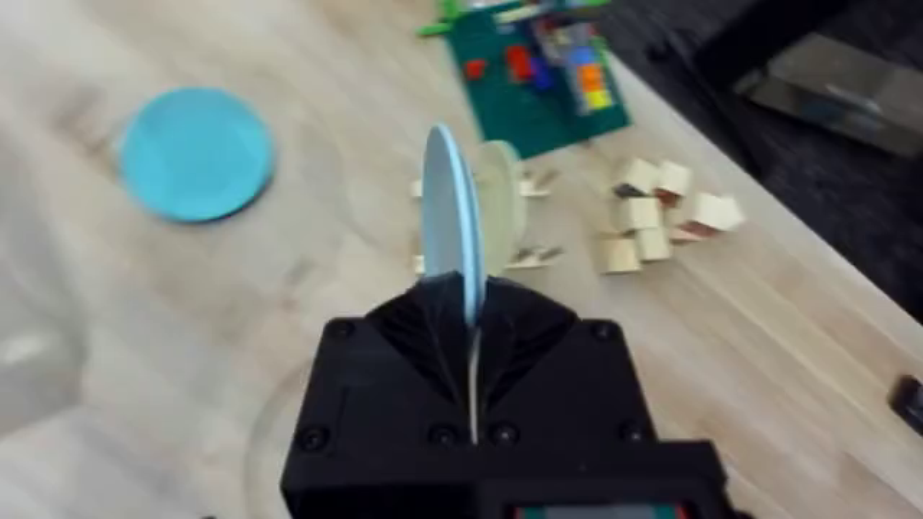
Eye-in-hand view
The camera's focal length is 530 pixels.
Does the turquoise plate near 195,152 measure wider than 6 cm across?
yes

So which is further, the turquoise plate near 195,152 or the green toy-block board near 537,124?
the green toy-block board

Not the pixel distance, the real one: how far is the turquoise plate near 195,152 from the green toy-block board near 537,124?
12.2 in

